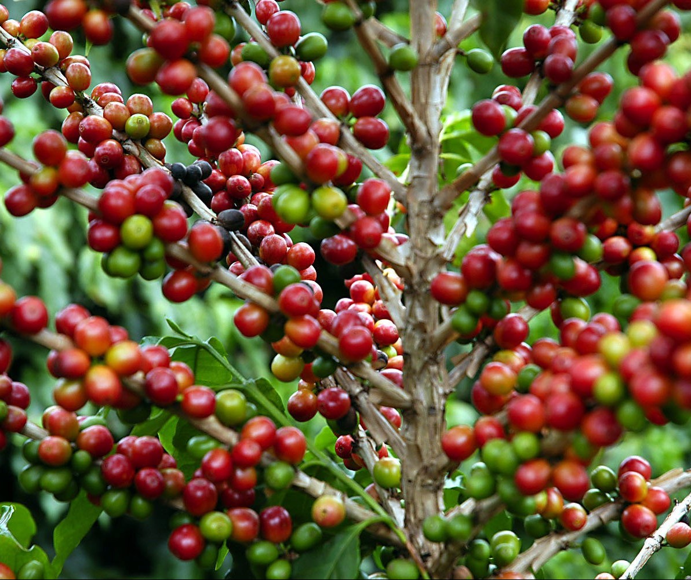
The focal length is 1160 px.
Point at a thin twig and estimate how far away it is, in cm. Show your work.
Pixel: (386, 291)
Edge pixels: (366, 255), (403, 323)
Span in pixels = sqrt((403 - 366)**2 + (323 - 255)**2) = 77 px
Actual span ~ 3.5 cm
Depth = focal length * actual span / span in pixels = 1160 * 3.5 / 77 = 52.7 cm
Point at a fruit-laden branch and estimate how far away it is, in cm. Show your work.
Pixel: (222, 438)
Edge pixels: (13, 331), (399, 537)
Span in pixels = sqrt((399 - 13)**2 + (537 - 331)**2) = 438 px
Actual span ~ 18.0 cm
Depth = focal length * actual span / span in pixels = 1160 * 18.0 / 438 = 47.7 cm
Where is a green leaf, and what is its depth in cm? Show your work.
Pixel: (73, 529)
Edge pixels: (53, 569), (86, 492)
Span in pixels = sqrt((86 - 53)**2 + (569 - 492)**2) = 84 px
Actual span ~ 3.8 cm
Depth = focal length * actual span / span in pixels = 1160 * 3.8 / 84 = 52.5 cm
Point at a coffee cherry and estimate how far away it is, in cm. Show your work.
Pixel: (29, 314)
Edge pixels: (25, 296), (32, 334)
Span in pixels = sqrt((32 - 25)**2 + (334 - 296)**2) = 39 px
Actual span ~ 1.5 cm
Depth = focal length * actual span / span in pixels = 1160 * 1.5 / 39 = 44.6 cm
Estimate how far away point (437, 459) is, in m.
0.508
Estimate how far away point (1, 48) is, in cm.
57.2
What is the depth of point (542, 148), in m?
0.486
